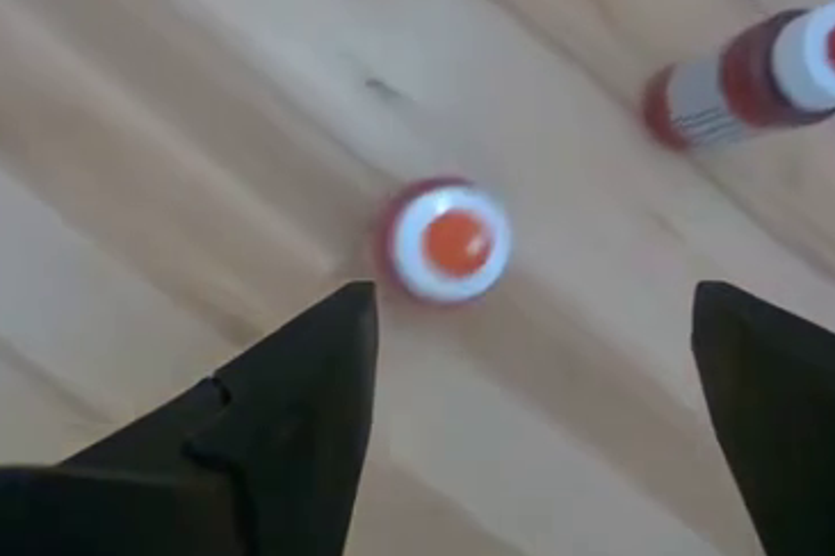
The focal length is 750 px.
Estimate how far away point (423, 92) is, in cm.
27.4
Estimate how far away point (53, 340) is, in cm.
24.5
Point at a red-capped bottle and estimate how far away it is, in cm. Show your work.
Position in the image: (806, 62)
Edges: (763, 21), (812, 121)
Apparent span = √((812 - 763)² + (121 - 21)²) = 111 px
Actual span ≈ 3.2 cm
Depth = focal length · actual span / apparent span = 750 · 3.2 / 111 = 21.6 cm
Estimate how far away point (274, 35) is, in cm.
26.6
